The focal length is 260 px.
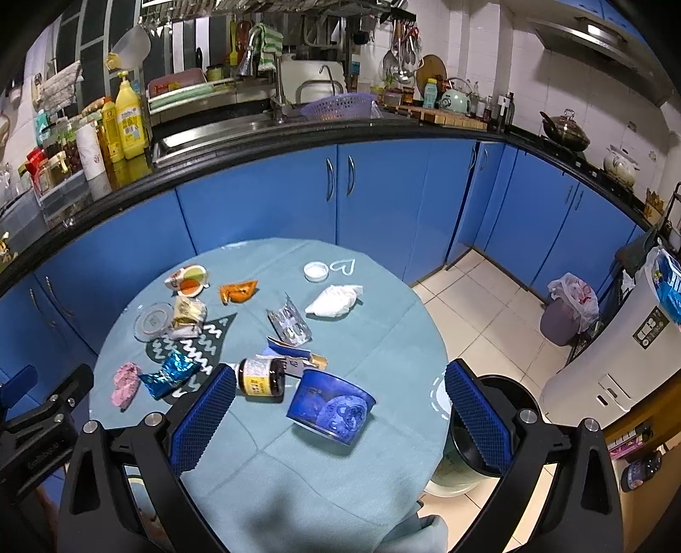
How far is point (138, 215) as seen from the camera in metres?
0.360

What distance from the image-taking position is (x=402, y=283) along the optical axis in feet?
1.416

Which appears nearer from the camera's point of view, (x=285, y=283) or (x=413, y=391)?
(x=413, y=391)

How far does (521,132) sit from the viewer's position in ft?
3.981

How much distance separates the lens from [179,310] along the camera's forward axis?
1.108 feet

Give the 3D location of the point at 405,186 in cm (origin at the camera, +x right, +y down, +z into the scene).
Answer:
(20.9, -33.0, 77.6)

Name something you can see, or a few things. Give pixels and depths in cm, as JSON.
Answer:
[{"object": "blue cabinets", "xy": [383, 200], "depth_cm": 75.7}, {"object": "white crumpled bag", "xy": [334, 301], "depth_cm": 36.4}, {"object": "white cap", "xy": [316, 272], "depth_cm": 43.1}, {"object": "pink wrapper", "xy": [124, 383], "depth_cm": 25.0}, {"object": "light blue cloth", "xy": [298, 468], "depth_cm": 22.3}, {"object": "blue foil wrapper", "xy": [170, 374], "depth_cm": 27.0}]

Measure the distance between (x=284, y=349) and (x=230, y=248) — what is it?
29.0cm

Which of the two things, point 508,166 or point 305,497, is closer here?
point 305,497

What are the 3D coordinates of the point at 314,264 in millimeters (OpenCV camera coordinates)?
(-43, -42, 443)

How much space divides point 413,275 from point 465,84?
1.214 metres

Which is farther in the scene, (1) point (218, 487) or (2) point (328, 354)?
(2) point (328, 354)

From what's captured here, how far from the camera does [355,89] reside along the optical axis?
0.887m

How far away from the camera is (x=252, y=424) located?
257 millimetres

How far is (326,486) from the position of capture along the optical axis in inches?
8.30

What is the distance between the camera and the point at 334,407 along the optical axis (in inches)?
8.20

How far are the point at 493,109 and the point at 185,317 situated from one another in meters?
1.831

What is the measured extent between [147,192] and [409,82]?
4.296 ft
